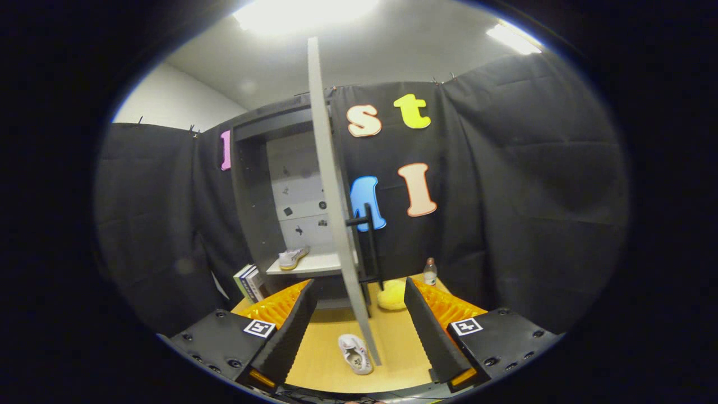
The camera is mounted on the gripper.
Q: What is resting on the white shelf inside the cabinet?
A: A shoe is resting on the shelf.
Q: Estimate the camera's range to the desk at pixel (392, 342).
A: 45.6 cm.
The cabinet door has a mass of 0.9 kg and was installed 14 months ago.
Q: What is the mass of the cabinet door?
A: 0.9 kg
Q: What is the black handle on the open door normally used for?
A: It is used to pull the door open or push it closed.
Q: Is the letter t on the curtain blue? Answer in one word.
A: No
